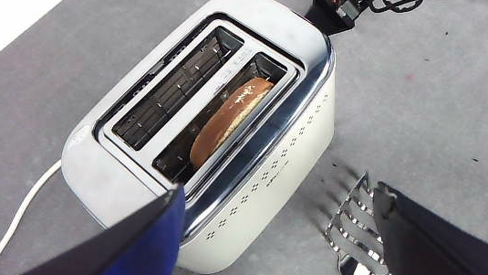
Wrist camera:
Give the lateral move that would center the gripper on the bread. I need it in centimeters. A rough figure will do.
4 left
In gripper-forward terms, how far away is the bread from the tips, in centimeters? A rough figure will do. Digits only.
22
